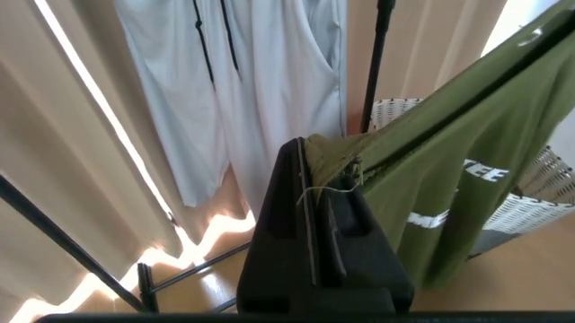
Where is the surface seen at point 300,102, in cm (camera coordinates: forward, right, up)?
(38.0, 1.9, 7.5)

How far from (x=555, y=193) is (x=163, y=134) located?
1047 millimetres

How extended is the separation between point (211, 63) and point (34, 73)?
356 mm

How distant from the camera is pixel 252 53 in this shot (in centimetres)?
38.5

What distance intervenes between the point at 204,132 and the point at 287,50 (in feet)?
1.056

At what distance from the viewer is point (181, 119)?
23.79 inches

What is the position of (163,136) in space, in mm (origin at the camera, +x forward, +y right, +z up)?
(672, -279, 54)

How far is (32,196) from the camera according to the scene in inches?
25.89

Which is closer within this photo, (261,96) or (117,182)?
(261,96)

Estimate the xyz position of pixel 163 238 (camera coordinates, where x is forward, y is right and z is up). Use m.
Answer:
(0.930, -0.388, -0.249)

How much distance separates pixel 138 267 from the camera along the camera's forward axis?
0.999m

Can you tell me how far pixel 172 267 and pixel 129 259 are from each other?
0.143m

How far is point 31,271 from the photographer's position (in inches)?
31.16

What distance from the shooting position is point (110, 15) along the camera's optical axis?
0.505 meters

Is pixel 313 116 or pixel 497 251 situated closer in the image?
pixel 313 116

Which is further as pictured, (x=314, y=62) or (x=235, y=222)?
(x=235, y=222)

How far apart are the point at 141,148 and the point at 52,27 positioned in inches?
11.14

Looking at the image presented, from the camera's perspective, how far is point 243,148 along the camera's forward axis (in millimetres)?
553

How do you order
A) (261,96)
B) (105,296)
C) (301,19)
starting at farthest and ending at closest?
1. (105,296)
2. (261,96)
3. (301,19)

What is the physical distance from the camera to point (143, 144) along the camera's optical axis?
67.2 centimetres

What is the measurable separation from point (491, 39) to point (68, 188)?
1528 mm

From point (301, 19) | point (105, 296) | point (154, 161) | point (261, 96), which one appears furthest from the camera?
point (105, 296)

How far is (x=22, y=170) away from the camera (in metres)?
0.619
